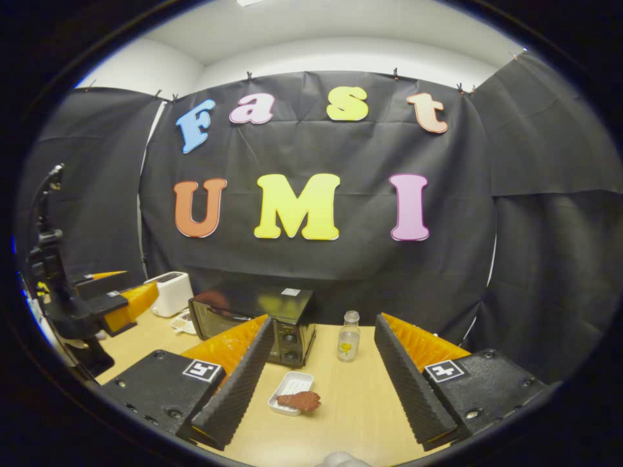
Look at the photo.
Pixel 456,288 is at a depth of 0.723 m.
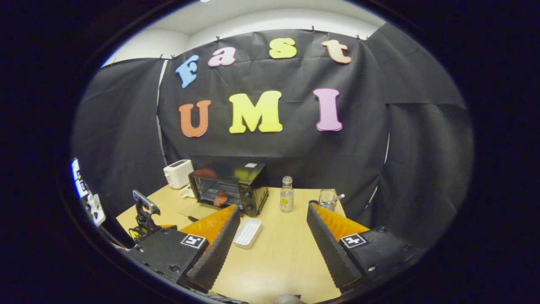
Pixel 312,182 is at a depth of 0.854 m.
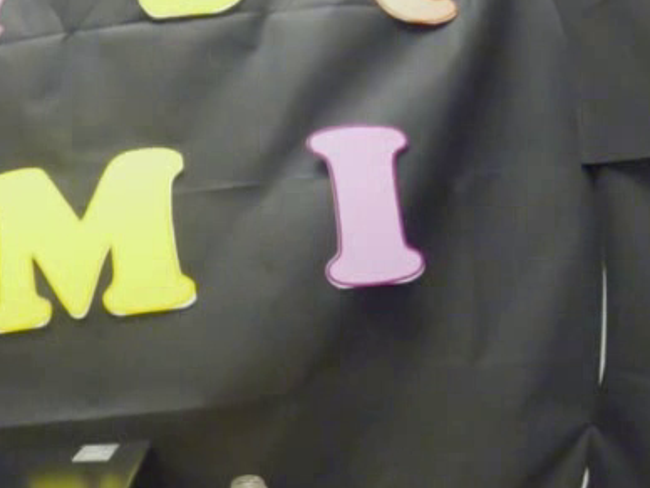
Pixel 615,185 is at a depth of 0.873 m.
